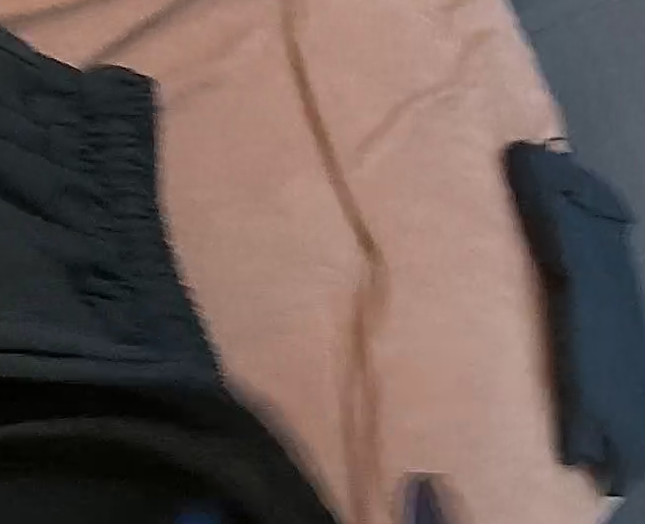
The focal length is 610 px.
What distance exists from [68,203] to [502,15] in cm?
61.5

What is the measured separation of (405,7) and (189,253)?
0.347 meters

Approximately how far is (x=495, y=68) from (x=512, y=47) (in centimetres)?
9.5

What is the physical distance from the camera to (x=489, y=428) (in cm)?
35.4

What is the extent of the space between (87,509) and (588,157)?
1491 millimetres

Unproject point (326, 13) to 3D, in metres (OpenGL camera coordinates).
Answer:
(0.004, 0.162, -0.370)

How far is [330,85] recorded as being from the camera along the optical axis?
34.0cm

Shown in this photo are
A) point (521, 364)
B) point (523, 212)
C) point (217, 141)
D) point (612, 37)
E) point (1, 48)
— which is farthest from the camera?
point (612, 37)

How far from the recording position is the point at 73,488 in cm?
14.1

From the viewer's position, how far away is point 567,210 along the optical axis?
499 mm

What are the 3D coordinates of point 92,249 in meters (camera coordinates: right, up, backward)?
(-0.064, 0.004, -0.161)

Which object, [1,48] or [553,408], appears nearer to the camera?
[1,48]

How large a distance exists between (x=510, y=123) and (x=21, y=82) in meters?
0.498

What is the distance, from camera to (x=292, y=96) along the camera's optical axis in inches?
12.39

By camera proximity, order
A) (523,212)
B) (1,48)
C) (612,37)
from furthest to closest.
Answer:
(612,37), (523,212), (1,48)

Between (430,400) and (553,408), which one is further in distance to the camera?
(553,408)

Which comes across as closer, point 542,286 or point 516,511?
point 516,511

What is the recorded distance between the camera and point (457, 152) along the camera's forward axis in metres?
0.444

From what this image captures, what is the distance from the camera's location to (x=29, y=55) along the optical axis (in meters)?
0.161

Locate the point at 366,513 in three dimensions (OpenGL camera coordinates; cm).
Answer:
(2.0, -11.0, -25.0)

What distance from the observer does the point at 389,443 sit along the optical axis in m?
0.277

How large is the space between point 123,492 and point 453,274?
0.275 meters

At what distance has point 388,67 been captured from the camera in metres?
0.409
